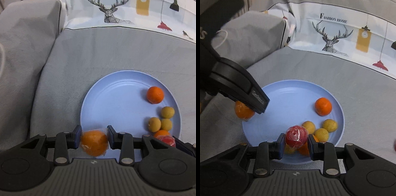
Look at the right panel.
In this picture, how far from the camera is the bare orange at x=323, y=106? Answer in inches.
9 in

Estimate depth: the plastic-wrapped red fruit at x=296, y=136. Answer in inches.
5 in

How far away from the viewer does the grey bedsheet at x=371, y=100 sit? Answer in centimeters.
29 cm

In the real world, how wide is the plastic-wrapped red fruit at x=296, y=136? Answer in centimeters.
3 cm

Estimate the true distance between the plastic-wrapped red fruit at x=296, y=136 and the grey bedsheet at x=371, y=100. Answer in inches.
11 in

